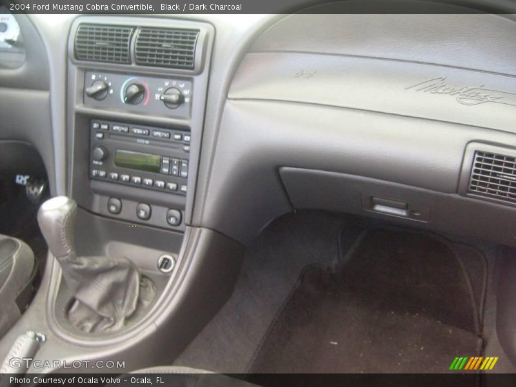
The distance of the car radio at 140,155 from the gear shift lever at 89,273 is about 0.8 ft.
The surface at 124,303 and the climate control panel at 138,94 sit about 1.2 ft from each other.
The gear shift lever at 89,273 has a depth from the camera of 4.3 ft.
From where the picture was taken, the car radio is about 4.7 ft away.
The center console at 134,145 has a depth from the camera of 4.8 ft.
